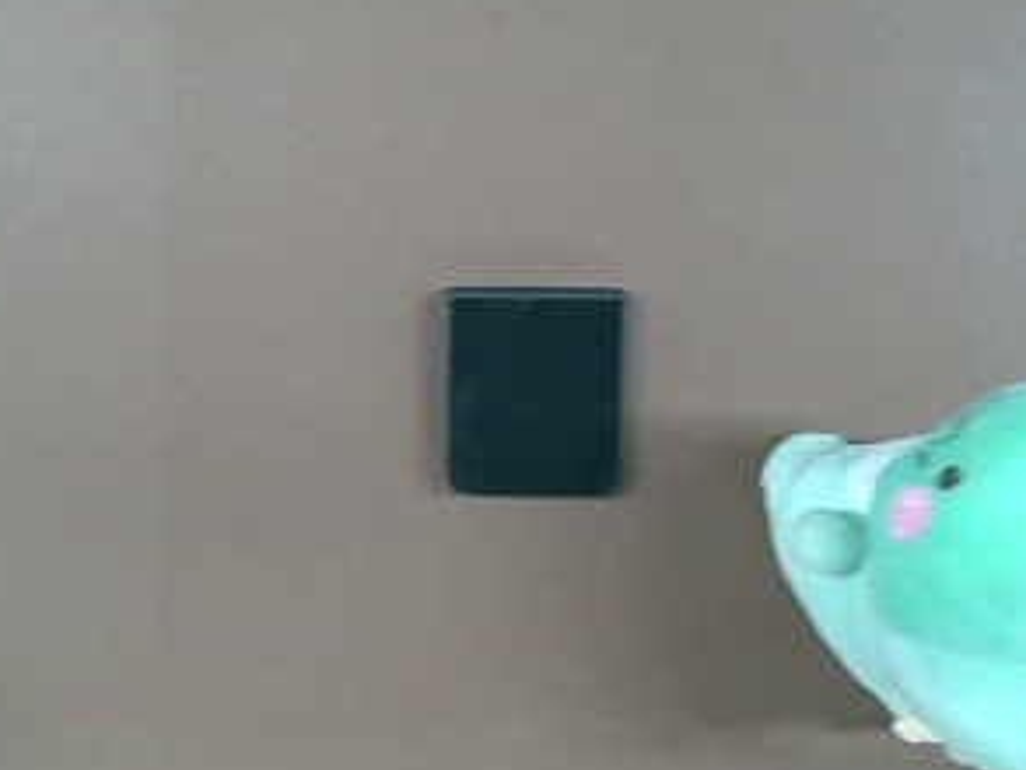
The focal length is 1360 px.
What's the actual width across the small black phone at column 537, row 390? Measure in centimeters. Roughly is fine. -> 7 centimeters wide.
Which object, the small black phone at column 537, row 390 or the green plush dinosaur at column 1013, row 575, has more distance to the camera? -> Looks like the small black phone.
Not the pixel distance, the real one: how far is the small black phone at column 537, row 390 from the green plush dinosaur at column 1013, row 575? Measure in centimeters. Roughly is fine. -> That's roughly 22 centimeters.
